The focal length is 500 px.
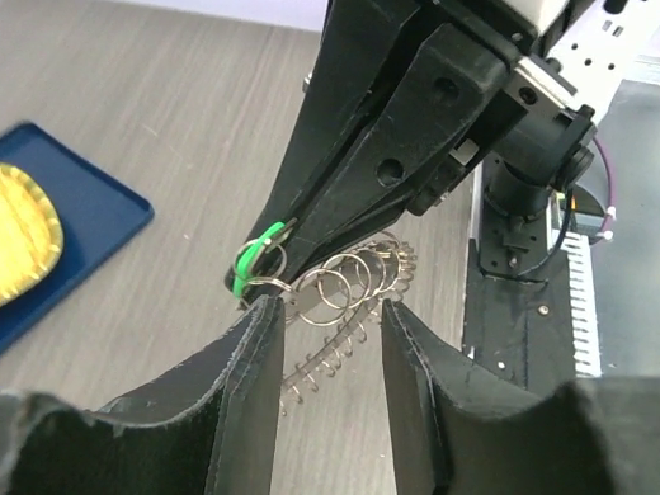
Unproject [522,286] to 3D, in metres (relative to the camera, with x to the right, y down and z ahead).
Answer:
(0.193, 0.039, 0.493)

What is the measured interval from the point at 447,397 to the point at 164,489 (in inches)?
1.58

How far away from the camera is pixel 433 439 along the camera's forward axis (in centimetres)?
7.1

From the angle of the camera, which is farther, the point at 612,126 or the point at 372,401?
the point at 612,126

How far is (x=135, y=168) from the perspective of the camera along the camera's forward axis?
0.567 metres

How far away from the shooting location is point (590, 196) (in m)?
0.559

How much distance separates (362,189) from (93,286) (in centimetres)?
40.8

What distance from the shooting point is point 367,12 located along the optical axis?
13.2cm

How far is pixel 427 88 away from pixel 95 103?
0.595 metres

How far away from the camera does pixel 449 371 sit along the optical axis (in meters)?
0.088

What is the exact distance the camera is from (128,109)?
0.617 meters

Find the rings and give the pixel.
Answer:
[344,284]

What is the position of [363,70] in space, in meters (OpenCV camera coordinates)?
(0.010, -0.051, 0.143)

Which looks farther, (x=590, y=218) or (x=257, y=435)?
(x=590, y=218)

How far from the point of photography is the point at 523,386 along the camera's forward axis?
443 millimetres

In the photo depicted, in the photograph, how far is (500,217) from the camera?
52.8 centimetres

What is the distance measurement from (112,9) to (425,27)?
738 mm

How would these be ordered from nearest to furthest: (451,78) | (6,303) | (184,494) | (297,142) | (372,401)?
(184,494), (451,78), (297,142), (372,401), (6,303)
